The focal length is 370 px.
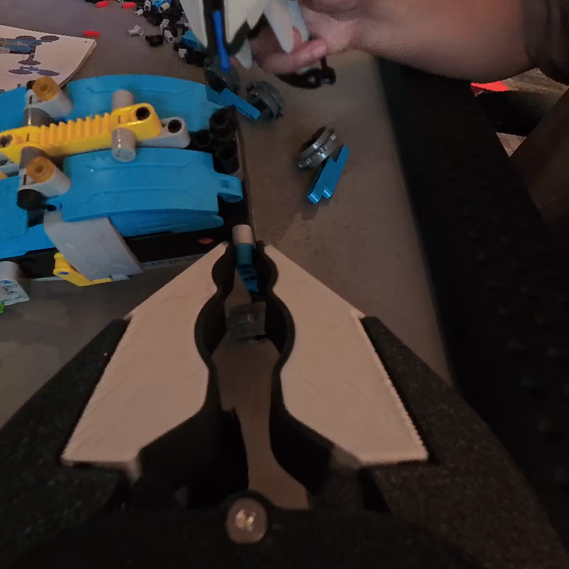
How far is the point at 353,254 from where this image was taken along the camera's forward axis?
0.857ft

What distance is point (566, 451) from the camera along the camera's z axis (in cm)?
18.3

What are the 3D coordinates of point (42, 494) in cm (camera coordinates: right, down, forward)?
(-3.8, 3.3, 5.5)

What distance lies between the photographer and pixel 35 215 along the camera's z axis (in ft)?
0.40

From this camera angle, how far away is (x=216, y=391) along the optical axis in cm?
7.5

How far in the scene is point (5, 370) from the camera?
162 millimetres

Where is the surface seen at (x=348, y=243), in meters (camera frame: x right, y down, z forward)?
(0.043, -0.029, 0.267)

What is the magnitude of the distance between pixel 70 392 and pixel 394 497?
0.203ft

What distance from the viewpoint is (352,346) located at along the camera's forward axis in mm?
88

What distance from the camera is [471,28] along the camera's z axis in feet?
1.18

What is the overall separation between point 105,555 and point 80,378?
0.04 m

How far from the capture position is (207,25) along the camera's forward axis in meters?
0.16

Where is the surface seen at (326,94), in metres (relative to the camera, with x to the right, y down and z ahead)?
(0.042, -0.203, 0.400)

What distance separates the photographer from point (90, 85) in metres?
0.13
